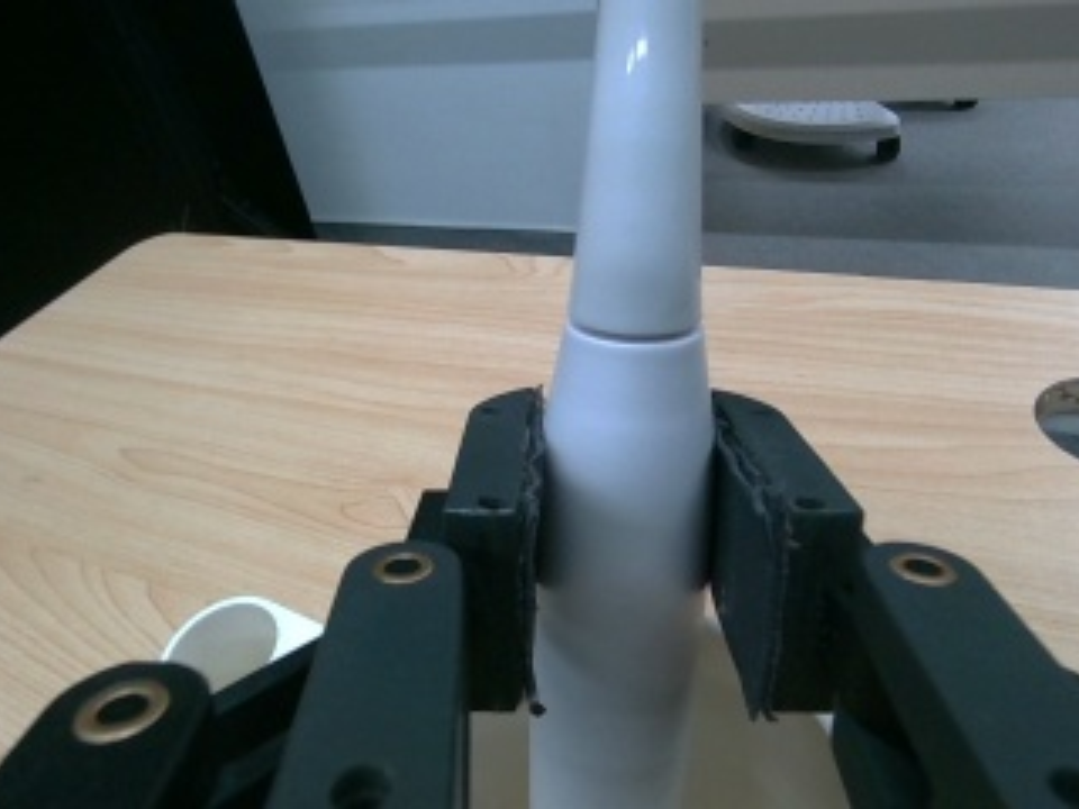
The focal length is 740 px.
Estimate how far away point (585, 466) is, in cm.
8.8
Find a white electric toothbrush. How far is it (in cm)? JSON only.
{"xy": [625, 412], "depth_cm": 8.6}
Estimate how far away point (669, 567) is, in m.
0.09
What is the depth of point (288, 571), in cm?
26.2
